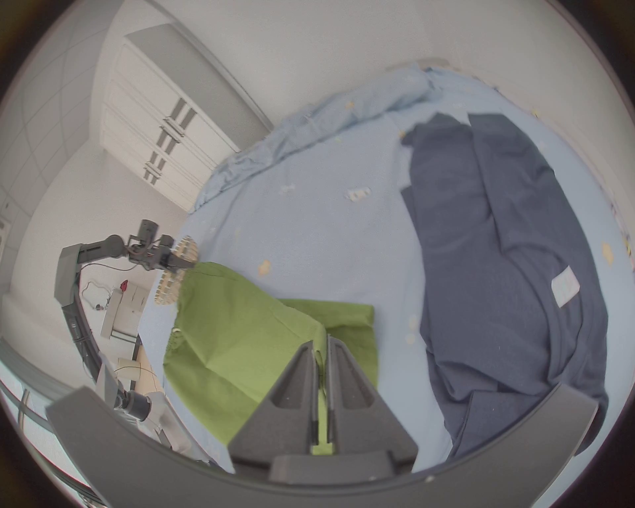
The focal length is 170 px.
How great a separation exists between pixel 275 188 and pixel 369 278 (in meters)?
0.418

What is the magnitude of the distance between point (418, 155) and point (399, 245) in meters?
0.188

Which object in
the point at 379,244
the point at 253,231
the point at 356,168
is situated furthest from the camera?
the point at 253,231

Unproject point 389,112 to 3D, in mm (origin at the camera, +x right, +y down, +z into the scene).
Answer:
(225, -437, 408)

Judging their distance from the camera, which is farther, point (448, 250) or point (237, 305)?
point (237, 305)

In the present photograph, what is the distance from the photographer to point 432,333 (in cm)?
14.0

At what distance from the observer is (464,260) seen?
16.0cm

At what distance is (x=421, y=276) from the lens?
18.7cm

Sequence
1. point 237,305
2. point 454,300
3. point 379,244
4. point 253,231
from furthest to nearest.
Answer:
point 253,231, point 237,305, point 379,244, point 454,300

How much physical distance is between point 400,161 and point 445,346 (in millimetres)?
321

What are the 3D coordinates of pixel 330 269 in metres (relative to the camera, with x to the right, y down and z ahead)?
(0.021, 0.023, 0.262)

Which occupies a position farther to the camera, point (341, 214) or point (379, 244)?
point (341, 214)

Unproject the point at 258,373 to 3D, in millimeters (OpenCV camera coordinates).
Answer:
(-77, 158, 192)

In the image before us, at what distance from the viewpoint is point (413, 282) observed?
0.189 meters

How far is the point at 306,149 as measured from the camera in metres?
0.542

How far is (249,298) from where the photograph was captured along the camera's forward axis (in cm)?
27.2

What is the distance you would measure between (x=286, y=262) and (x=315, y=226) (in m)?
0.089

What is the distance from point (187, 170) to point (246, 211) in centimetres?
156.6

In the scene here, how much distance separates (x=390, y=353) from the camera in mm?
165

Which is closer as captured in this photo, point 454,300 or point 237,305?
point 454,300

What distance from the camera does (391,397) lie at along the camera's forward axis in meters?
0.140

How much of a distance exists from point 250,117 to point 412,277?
1.815 metres

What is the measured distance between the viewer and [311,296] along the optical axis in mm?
256
